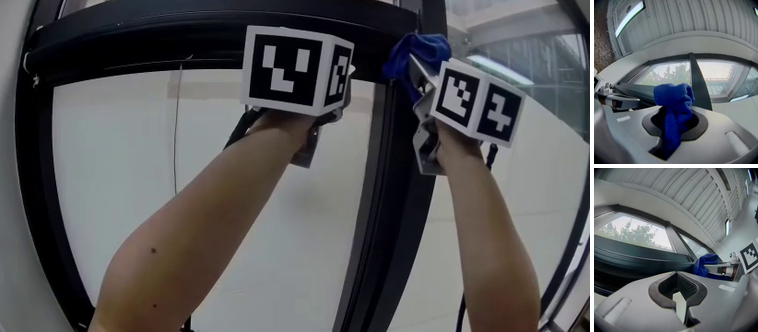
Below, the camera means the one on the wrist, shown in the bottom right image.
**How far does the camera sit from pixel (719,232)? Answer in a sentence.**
Pixel (719,232) has a depth from the camera of 184.5 centimeters.

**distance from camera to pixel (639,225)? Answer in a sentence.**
The distance from the camera to pixel (639,225) is 51.1 centimeters.

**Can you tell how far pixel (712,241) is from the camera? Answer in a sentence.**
The image puts pixel (712,241) at a depth of 185.7 centimeters.

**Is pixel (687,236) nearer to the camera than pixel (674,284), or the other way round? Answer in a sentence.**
Out of pixel (674,284) and pixel (687,236), closest to the camera is pixel (674,284).

